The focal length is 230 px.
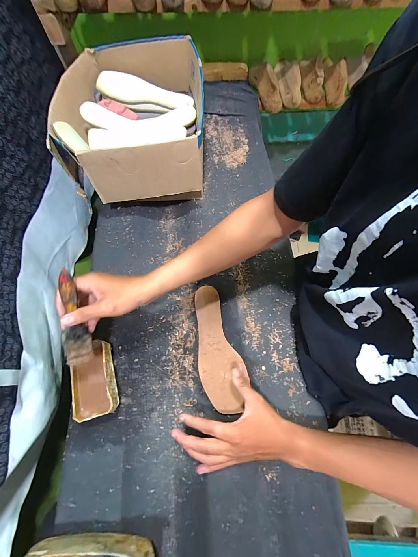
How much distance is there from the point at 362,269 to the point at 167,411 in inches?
16.06

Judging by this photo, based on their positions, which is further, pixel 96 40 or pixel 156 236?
pixel 96 40

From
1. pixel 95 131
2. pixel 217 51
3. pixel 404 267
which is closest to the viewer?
pixel 404 267

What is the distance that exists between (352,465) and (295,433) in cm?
7.4

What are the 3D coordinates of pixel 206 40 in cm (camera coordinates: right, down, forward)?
(-0.9, -84.2, 81.8)

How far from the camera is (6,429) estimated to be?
43.6 cm

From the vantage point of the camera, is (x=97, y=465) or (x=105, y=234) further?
(x=105, y=234)

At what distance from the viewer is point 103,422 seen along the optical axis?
409 millimetres

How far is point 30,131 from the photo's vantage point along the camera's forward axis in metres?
0.59

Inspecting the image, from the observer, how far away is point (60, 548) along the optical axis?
306mm

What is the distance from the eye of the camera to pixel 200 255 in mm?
372

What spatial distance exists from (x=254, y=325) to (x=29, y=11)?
958 mm

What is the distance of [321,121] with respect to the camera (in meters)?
1.07

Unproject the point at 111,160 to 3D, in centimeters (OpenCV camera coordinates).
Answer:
(-18.8, -22.7, 44.5)

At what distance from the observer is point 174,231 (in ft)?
1.97

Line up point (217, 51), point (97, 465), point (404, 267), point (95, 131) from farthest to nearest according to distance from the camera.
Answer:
1. point (217, 51)
2. point (95, 131)
3. point (97, 465)
4. point (404, 267)

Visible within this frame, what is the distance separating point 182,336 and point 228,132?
611 millimetres

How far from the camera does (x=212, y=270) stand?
38.9 centimetres

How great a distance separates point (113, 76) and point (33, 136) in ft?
0.85

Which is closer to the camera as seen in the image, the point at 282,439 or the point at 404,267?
the point at 404,267

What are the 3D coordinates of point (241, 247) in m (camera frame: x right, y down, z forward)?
(0.053, -0.051, 0.376)

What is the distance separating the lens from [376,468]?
29.2 cm

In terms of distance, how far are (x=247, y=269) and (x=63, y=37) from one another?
29.37 inches
